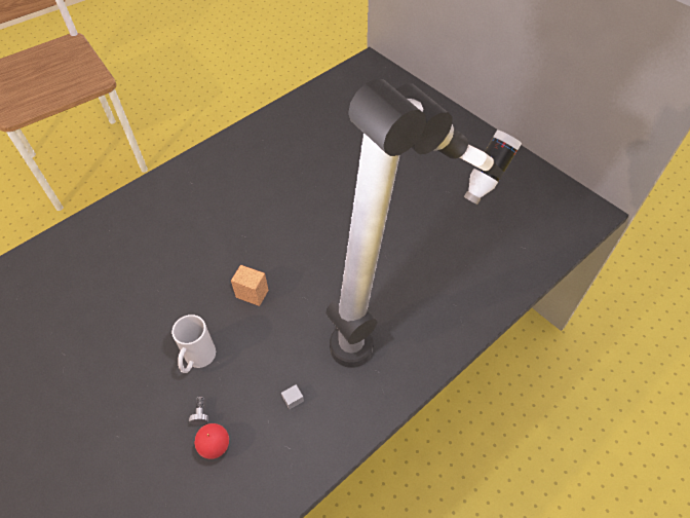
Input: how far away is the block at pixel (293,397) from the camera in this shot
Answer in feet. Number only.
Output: 4.0
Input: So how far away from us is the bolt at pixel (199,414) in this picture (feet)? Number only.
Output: 3.9
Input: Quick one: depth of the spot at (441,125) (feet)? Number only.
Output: 2.8
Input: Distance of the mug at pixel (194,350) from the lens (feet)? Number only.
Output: 4.0
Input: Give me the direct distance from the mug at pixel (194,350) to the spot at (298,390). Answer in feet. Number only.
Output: 0.8
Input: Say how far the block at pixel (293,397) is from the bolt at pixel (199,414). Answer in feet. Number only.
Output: 0.6
